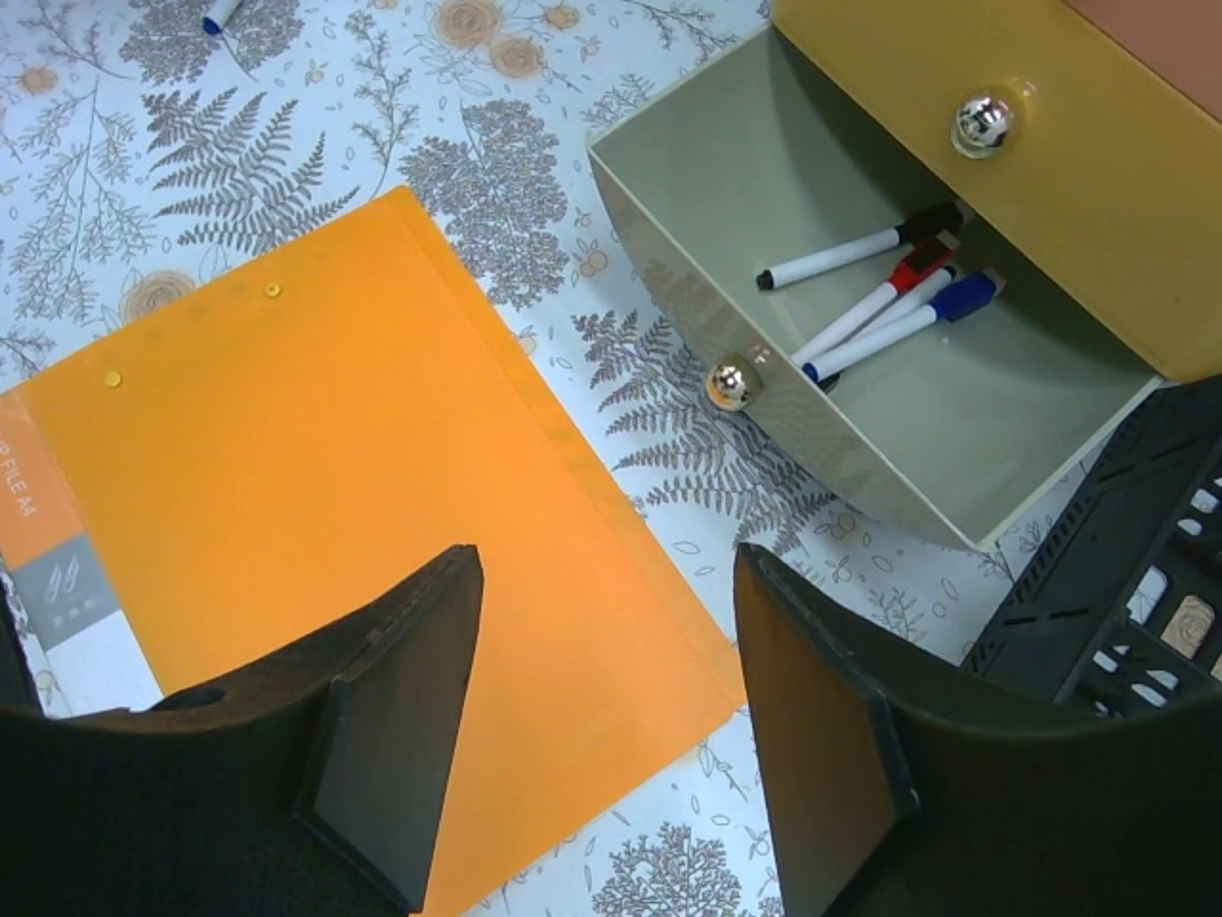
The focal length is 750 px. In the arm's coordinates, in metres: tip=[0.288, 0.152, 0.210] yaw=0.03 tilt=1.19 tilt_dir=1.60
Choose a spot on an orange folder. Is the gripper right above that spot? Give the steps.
Orange folder: pixel (329, 419)
Spot straight below the gripper: (608, 648)
Error right in the picture ≈ -0.134 m
Error up in the picture ≈ 0.106 m
Picture right, in the arm's axes = (cos(yaw), sin(yaw)) = (cos(0.03), sin(0.03)) = (1.000, 0.030)
Picture up, in the arm's axes = (-sin(yaw), cos(yaw)) = (-0.030, 1.000)
Move = error right * picture right + error up * picture up = -0.134 * (1.000, 0.030) + 0.106 * (-0.030, 1.000) = (-0.137, 0.102) m
New position = tip + move = (0.288, 0.152) + (-0.137, 0.102) = (0.151, 0.254) m
Length of the move = sqrt((-0.137)^2 + 0.102^2) = 0.171 m
Lined up (within 0.02 m)? 0.171 >= 0.02, so no
